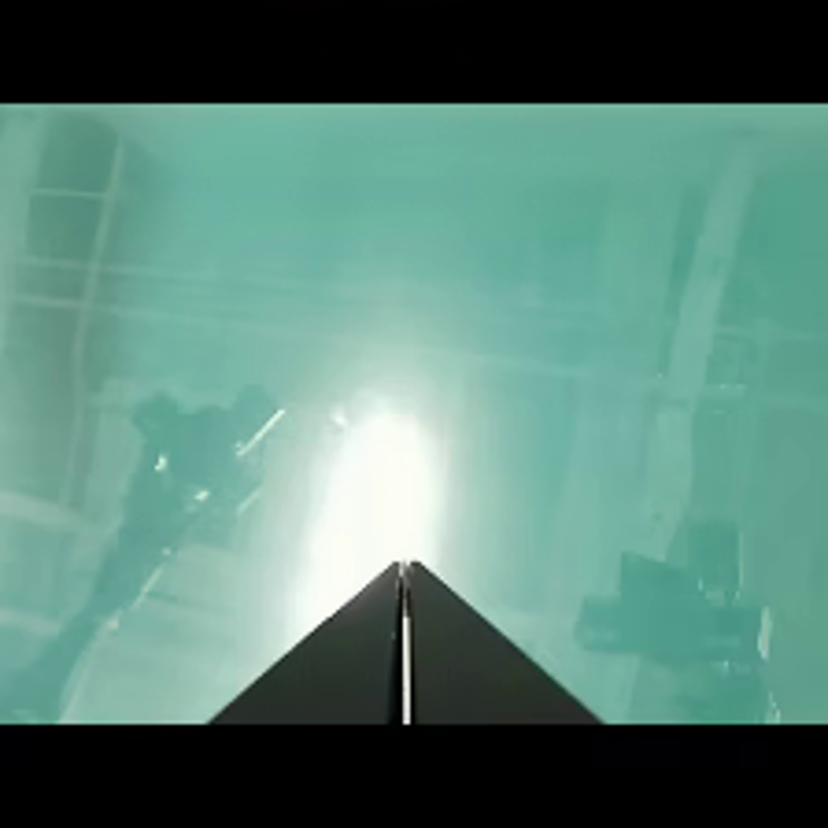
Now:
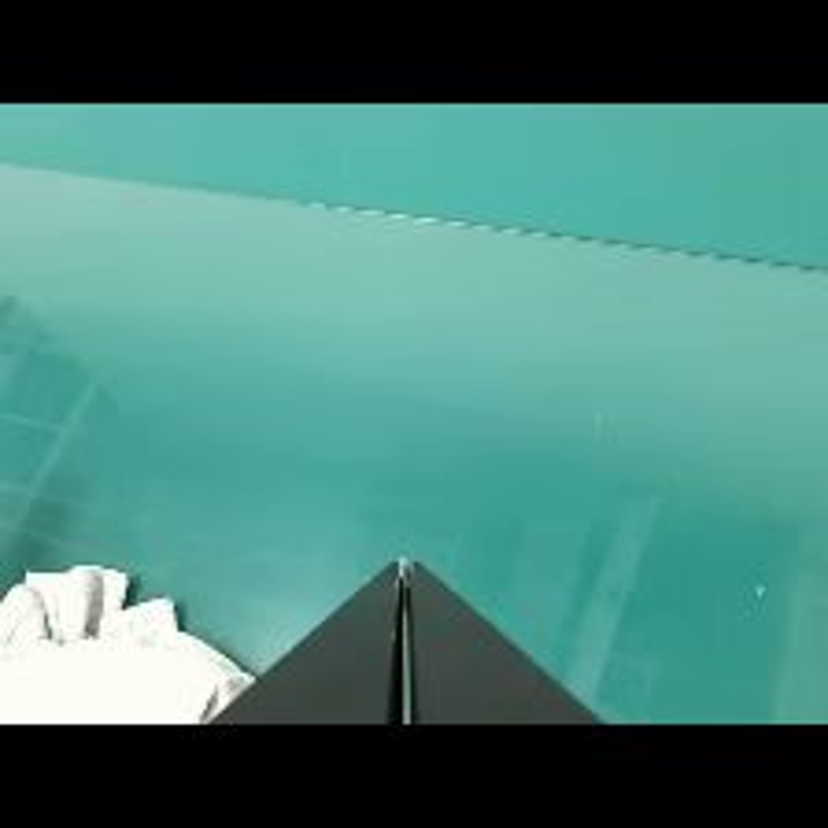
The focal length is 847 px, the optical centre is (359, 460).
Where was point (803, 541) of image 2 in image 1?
out of view
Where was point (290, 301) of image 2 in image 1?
out of view
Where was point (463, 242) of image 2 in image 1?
out of view
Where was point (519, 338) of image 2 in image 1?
out of view
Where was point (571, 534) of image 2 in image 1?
[590, 178]
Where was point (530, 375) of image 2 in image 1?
out of view
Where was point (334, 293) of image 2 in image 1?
out of view
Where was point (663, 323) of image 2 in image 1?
out of view
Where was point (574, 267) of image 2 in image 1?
out of view
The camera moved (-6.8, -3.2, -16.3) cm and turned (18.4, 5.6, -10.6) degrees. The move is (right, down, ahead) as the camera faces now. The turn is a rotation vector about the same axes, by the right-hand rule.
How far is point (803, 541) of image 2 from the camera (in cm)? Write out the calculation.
Same point in image 1: out of view, so can't triangulate
Estimated depth ≈ 54.3 cm
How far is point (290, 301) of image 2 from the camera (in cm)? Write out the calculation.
Same point in image 1: out of view, so can't triangulate
Estimated depth ≈ 72.1 cm
